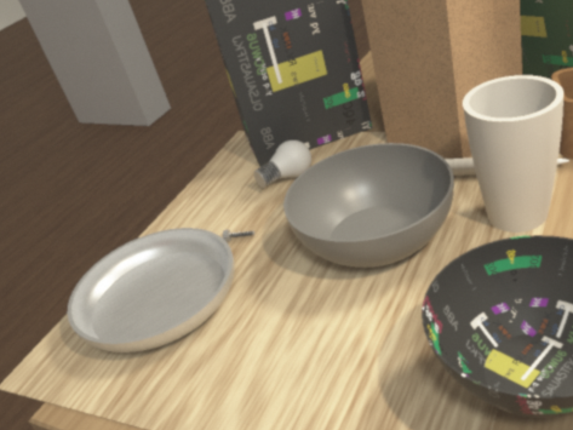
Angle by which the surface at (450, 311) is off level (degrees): 63
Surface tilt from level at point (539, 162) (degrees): 84
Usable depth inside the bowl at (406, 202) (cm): 4.0
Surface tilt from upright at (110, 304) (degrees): 90
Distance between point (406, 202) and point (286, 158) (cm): 11.6
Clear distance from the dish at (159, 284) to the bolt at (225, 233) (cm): 1.3
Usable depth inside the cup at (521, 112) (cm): 8.2
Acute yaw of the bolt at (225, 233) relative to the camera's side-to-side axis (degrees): 10
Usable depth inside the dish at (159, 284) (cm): 1.6
